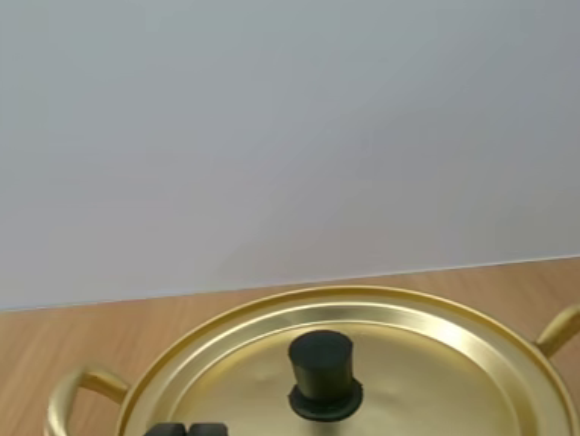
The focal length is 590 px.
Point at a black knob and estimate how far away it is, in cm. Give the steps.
Position in the image: (327, 372)
Endpoints: (325, 330), (325, 421)
Size in pixels = 421 - 330 = 91 px
Physical size ≈ 3.3 cm
Distance = focal length · physical size / size in pixels = 590 · 3.3 / 91 = 21.4 cm
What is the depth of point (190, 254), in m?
0.435
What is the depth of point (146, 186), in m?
0.407
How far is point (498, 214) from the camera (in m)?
0.405
